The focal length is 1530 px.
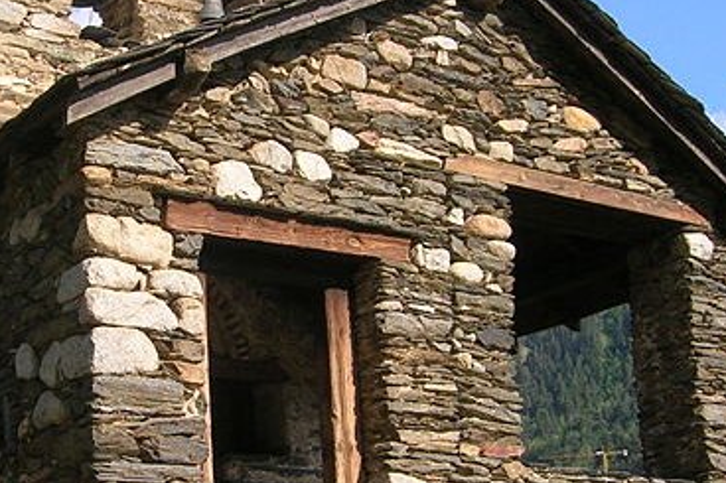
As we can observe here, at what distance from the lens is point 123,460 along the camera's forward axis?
8.17 meters

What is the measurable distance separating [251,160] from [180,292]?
104cm

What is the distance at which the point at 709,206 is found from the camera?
38.5 feet

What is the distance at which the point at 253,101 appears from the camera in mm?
9405

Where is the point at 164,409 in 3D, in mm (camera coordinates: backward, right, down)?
(-8413, -1097, 928)

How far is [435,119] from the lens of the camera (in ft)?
33.8

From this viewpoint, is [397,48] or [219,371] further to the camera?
[219,371]

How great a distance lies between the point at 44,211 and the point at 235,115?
1.30 metres

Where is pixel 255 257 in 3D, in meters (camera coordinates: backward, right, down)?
(-10.18, -0.72, 0.10)

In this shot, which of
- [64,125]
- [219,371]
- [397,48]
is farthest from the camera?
[219,371]

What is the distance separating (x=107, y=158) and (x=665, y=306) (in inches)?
189

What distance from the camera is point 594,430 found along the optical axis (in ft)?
251

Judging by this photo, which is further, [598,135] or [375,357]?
[598,135]

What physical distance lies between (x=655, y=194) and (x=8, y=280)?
4865 millimetres

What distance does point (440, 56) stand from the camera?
34.6 ft

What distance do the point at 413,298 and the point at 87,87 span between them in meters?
2.54

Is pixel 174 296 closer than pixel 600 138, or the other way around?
pixel 174 296

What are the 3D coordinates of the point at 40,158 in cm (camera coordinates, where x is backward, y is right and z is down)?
(-906, -192, -50)

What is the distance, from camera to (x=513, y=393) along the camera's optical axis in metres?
10.0

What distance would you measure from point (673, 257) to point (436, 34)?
8.44ft

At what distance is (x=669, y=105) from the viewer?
1156 centimetres

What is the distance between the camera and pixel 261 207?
9205mm

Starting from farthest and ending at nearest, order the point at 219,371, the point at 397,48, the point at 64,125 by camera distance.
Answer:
the point at 219,371
the point at 397,48
the point at 64,125
